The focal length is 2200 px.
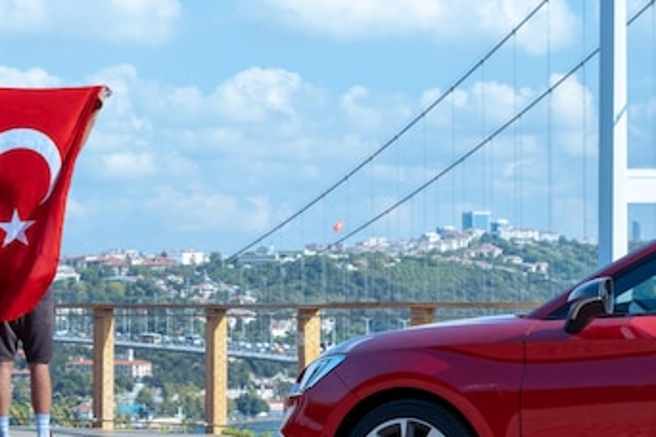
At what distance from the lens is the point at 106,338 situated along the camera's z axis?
61.4 feet

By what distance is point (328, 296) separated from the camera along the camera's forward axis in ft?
100

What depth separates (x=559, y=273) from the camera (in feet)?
96.4

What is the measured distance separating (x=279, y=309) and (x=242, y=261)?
1523cm

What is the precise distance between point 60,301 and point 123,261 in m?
13.1

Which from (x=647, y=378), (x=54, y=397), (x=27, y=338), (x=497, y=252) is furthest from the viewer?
(x=497, y=252)

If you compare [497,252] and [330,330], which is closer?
[330,330]

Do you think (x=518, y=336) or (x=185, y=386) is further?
(x=185, y=386)

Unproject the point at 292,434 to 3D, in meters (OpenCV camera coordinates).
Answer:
(-0.13, 0.80, 8.15)

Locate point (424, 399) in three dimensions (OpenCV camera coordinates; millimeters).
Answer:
(342, 640, 7778)

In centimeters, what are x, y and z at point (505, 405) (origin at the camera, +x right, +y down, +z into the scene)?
(61, 64, 753)

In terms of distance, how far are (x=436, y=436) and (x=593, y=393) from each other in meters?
0.62

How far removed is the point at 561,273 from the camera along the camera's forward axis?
29.4 meters

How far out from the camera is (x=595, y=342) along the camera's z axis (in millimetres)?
7386

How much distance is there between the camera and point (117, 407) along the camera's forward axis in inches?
732

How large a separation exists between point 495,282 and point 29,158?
47.6ft

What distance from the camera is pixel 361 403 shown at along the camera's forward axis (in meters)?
7.93

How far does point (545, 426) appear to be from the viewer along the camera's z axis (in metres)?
7.44

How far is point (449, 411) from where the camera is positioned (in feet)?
25.3

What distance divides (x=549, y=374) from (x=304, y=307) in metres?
10.5

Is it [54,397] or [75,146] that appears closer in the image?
[75,146]

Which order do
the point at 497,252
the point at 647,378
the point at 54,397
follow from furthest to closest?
the point at 497,252 → the point at 54,397 → the point at 647,378

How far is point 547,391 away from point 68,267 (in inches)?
850
